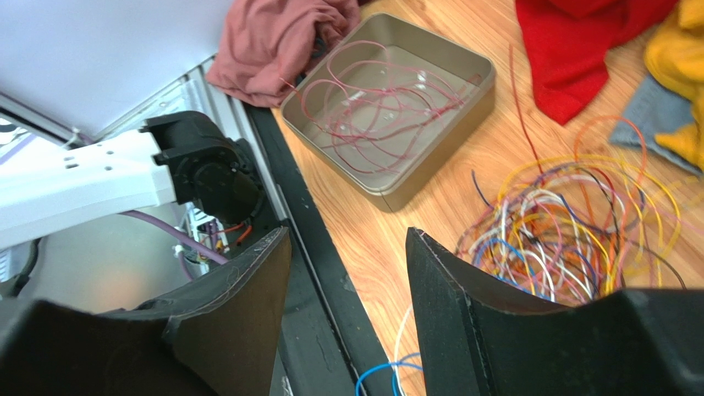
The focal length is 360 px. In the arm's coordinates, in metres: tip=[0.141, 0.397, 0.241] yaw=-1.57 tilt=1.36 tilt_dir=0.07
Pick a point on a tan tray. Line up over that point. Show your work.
Tan tray: at (419, 50)
Where the gripper would land: (423, 313)
Offset right in the image ~ 0.029 m
Offset up in the image ~ 0.311 m
Image right, in the arm's axes = (cos(yaw), sin(yaw)) = (cos(-1.57), sin(-1.57)) = (0.001, -1.000)
Image up, in the arm's axes = (-sin(yaw), cos(yaw)) = (1.000, 0.001)
Move = offset right * image right + offset up * image up = 0.029 * (0.001, -1.000) + 0.311 * (1.000, 0.001) = (0.311, -0.029) m
Target = tip + move = (0.141, 0.397) + (0.311, -0.029) = (0.452, 0.368) m
Distance to move = sqrt(0.311**2 + (-0.029)**2) = 0.312 m
Already lined up (within 0.02 m)? 0.312 >= 0.02, so no
